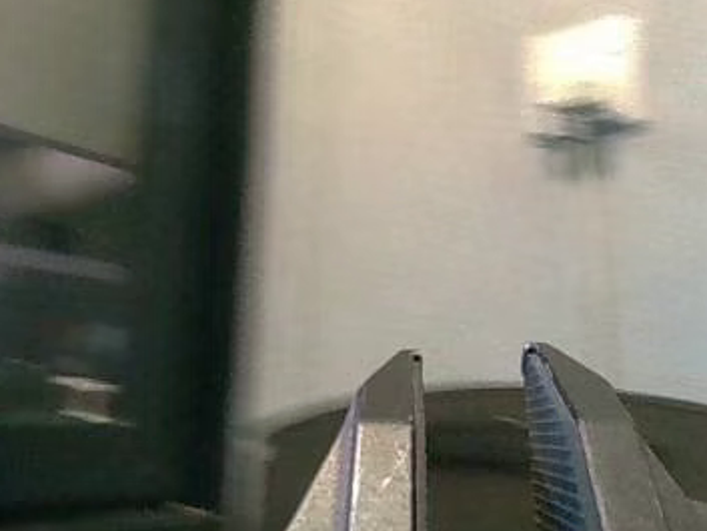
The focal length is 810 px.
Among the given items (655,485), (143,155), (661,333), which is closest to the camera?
(655,485)

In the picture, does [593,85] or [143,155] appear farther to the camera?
[143,155]

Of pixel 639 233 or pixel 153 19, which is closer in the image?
pixel 639 233

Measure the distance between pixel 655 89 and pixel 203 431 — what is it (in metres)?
0.51

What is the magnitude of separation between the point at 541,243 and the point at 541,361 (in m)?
0.53

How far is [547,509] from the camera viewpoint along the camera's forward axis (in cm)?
8.9

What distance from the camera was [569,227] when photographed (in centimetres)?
60.5

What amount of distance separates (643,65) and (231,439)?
495mm

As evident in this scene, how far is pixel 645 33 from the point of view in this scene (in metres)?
0.60

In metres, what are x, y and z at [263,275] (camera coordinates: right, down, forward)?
(-0.091, 0.009, 0.830)

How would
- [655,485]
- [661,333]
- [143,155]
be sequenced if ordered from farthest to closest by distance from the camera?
[143,155] > [661,333] > [655,485]

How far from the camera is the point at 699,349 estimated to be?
53.5 centimetres

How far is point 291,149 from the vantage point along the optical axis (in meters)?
0.84

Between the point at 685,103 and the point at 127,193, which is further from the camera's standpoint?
the point at 127,193

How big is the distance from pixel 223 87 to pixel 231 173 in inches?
3.62

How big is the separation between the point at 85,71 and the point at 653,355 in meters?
0.59

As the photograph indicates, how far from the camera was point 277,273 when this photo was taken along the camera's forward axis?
0.82 metres

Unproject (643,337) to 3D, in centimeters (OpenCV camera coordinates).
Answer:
(20.2, 5.0, 55.7)

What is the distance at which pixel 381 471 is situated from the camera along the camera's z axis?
0.08m

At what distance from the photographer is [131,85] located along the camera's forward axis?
2.707 ft

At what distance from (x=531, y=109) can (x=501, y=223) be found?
0.10 meters

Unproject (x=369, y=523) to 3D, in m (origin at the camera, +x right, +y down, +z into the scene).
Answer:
(0.001, 0.024, 0.074)

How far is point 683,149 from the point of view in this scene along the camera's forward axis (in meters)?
0.56
